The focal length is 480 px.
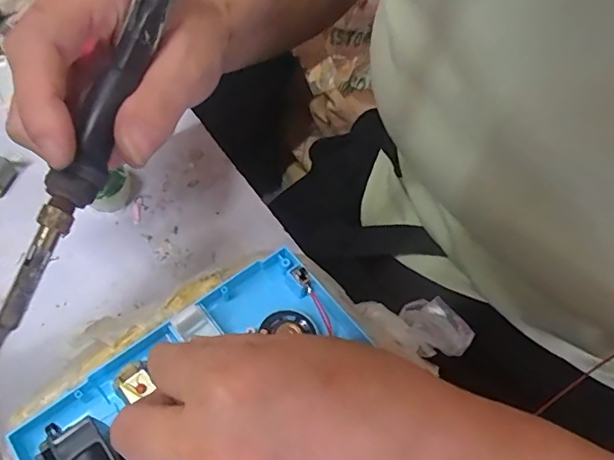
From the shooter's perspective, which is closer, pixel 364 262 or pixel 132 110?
pixel 132 110

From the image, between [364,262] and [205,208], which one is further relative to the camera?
[364,262]

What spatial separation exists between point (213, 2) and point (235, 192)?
11.7 centimetres

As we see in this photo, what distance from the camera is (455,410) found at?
0.154 meters

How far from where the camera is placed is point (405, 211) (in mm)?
364

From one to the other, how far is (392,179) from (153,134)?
0.229 metres

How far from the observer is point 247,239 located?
12.17 inches

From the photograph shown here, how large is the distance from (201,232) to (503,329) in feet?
0.670

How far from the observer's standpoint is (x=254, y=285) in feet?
0.821

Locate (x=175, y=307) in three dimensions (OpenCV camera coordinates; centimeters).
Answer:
(-6.7, 3.9, 23.2)

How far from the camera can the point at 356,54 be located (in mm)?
821

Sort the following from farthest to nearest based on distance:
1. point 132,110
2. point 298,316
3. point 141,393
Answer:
1. point 298,316
2. point 141,393
3. point 132,110

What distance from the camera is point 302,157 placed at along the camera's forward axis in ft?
3.467

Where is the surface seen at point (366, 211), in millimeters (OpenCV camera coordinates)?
(42, -12, 385)

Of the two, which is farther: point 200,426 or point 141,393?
point 141,393

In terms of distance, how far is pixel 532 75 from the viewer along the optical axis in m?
0.209

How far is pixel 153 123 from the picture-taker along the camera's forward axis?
183 millimetres

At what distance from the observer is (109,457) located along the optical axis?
0.168 m

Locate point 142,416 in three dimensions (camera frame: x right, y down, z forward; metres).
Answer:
(-0.059, 0.067, 0.159)

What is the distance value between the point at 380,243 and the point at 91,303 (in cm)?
20.6

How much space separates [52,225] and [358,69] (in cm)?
76.0

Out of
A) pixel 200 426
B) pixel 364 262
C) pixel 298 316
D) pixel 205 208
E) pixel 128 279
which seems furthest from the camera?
pixel 364 262

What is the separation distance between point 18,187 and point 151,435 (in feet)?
0.778
